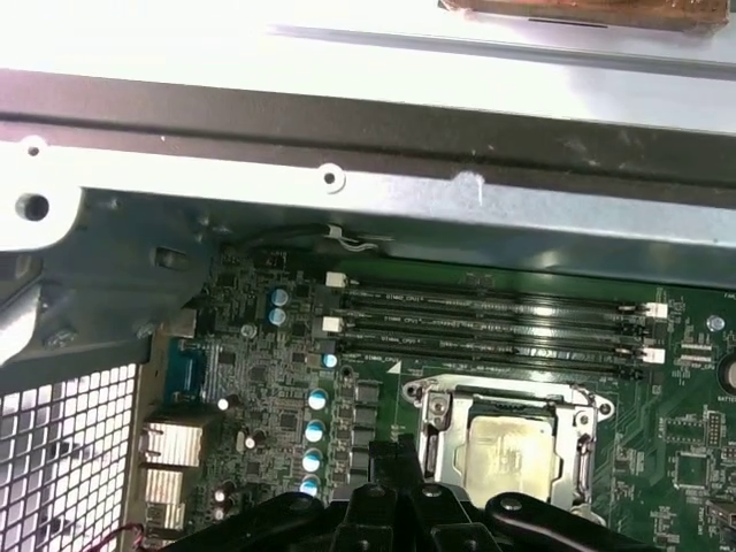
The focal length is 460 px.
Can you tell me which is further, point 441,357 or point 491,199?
point 441,357

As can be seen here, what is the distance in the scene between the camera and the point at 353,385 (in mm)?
220

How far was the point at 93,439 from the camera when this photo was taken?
0.518 feet

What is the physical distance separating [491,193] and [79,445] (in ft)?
0.51

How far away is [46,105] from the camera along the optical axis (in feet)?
0.24

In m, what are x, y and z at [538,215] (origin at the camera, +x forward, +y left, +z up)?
(0.075, -0.028, 0.011)

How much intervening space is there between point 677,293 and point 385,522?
0.659 ft

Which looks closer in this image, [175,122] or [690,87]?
[175,122]

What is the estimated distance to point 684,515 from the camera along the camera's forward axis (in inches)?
8.56

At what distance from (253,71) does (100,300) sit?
0.18 m

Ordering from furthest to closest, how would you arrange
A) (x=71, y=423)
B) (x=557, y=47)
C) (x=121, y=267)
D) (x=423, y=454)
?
(x=557, y=47) > (x=423, y=454) > (x=71, y=423) > (x=121, y=267)

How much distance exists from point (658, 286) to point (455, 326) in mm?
102

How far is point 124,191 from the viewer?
3.02 inches

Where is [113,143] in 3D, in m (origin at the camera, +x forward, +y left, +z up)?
(0.075, 0.042, 0.023)

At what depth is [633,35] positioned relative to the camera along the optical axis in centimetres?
25.3

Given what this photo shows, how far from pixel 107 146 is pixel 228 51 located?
21.0cm

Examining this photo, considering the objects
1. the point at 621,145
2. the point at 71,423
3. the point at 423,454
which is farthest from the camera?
the point at 423,454

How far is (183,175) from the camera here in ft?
0.25

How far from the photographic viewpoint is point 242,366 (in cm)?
22.1

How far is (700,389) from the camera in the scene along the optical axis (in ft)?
0.72

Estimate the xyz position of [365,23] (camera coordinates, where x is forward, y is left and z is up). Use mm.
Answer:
(253, 0, 144)

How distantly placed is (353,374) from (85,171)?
0.16 meters
